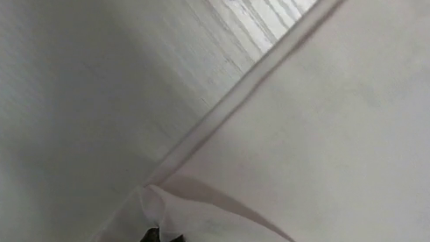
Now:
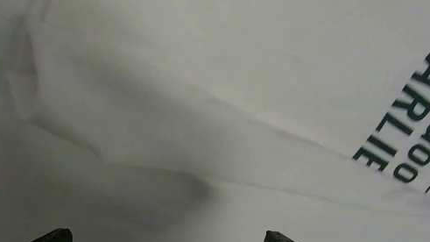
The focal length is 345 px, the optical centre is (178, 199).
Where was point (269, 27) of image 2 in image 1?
[391, 196]
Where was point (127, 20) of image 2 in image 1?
[268, 162]
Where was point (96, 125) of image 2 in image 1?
[200, 232]
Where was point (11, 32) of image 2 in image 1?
[163, 146]
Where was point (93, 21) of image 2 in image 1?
[238, 155]
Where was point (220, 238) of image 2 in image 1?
out of view
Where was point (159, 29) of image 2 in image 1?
[293, 175]
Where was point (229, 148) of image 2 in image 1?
out of view
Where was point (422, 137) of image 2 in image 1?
out of view
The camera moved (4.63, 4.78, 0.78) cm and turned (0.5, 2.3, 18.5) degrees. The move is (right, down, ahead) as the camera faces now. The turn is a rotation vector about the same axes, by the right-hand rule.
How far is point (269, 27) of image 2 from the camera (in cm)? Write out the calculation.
Match in image 1: (391, 196)
Lens distortion: small
Without the rotation = (391, 196) rotated by (-0.5, -2.3, -18.5) degrees = (361, 135)
Disparity in y = 135 - 27 = 108 px
Pixels from centre = 135 - 199 = -64 px
Depth = (focal length · move down - pixels from centre · move ahead) / disparity = (345 · 4.78 - (-64) · 0.78) / 108 = (1649.1 - (-49.92)) / 108 = 1699.02 / 108 = 15.7 cm
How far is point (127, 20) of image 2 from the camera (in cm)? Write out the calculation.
Match in image 1: (268, 162)
Lens distortion: small
Without the rotation = (268, 162) rotated by (-0.5, -2.3, -18.5) degrees = (238, 141)
Disparity in y = 141 - 20 = 121 px
Pixels from centre = 141 - 199 = -58 px
Depth = (focal length · move down - pixels from centre · move ahead) / disparity = (345 · 4.78 - (-58) · 0.78) / 121 = (1649.1 - (-45.24)) / 121 = 1694.34 / 121 = 14.0 cm
